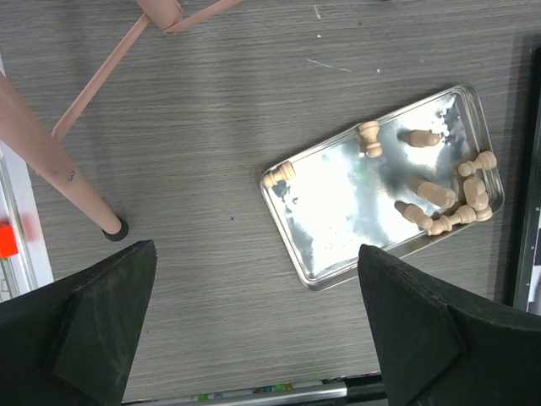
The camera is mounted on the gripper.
Operator: A box must be placed so both the dozen pale beige wooden chessmen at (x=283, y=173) and the toppled pawn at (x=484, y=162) are to its right in the image. Which one should it sit just beside, the toppled pawn or the dozen pale beige wooden chessmen?
Robot: the dozen pale beige wooden chessmen
Operator: If this photo were printed on thin paper and held up to a light, would the toppled pawn look to the left or right of the dozen pale beige wooden chessmen when seen from the front?
Robot: right
